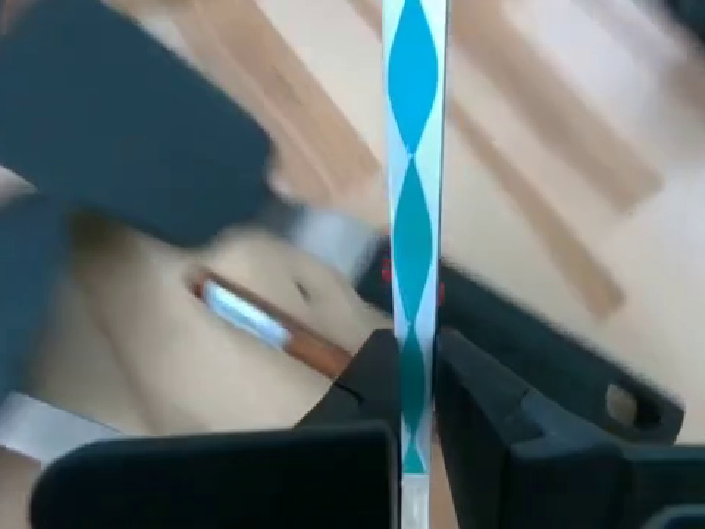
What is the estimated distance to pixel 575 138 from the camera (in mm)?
195

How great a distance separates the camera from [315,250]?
0.590 ft

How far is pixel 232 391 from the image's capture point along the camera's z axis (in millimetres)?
187

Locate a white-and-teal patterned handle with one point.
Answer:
(414,221)

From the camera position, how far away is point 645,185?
0.185m

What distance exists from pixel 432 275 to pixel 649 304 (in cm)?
13.1

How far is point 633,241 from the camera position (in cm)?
18.0

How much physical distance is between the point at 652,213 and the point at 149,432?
0.216 metres

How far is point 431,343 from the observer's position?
0.302ft

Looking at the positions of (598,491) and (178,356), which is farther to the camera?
(178,356)

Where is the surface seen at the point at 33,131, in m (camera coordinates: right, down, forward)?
(-0.123, -0.051, 0.191)

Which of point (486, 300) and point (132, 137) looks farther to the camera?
point (132, 137)

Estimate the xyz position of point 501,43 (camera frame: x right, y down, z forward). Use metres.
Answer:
(0.068, -0.101, 0.213)

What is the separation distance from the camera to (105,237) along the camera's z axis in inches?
8.39

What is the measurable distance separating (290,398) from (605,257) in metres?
0.134

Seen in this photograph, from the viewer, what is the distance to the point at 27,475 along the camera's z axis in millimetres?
189

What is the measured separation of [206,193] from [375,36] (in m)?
0.108

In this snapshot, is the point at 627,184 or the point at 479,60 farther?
the point at 479,60
